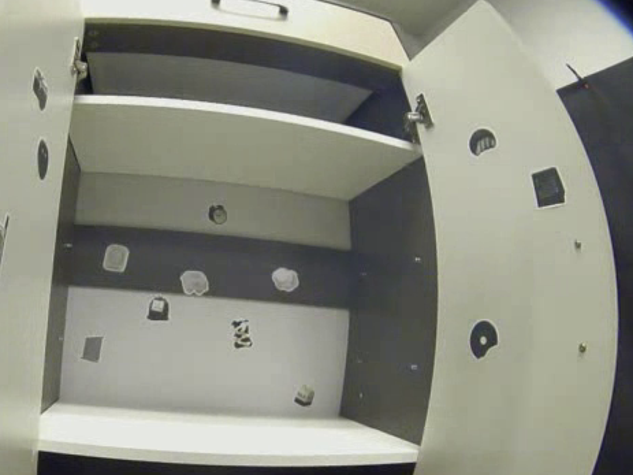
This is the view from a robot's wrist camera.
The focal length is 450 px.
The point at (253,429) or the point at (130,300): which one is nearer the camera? Going with the point at (253,429).
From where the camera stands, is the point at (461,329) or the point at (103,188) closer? The nearer one is the point at (461,329).
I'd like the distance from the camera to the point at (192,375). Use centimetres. 69.7cm.
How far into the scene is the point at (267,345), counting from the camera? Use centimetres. 76.3cm from the camera.
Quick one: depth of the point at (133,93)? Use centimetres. That's 75.4cm.
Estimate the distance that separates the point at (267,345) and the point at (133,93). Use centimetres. Somewhere around 58.5cm.
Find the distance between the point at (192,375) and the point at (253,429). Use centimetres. 18.2cm
